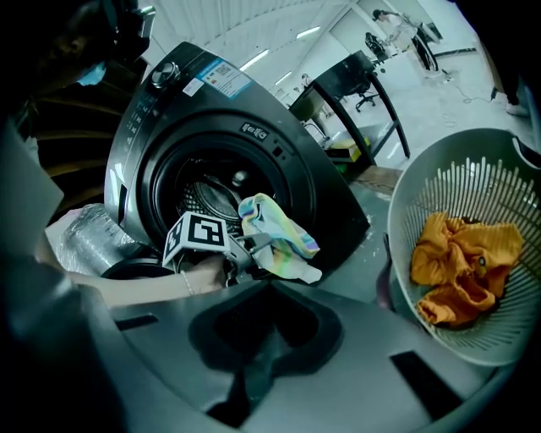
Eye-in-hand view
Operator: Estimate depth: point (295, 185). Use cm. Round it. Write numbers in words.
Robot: Thirty centimetres.
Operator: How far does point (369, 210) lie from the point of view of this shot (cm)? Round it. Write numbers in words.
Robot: Forty-nine centimetres.
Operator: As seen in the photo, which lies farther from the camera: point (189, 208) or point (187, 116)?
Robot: Point (189, 208).
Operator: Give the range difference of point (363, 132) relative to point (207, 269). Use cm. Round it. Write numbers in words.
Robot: Fifty-eight centimetres.
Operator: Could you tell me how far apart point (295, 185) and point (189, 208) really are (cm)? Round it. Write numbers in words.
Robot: Fifty-seven centimetres.
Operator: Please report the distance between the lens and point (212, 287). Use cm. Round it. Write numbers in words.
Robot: Fifteen centimetres.
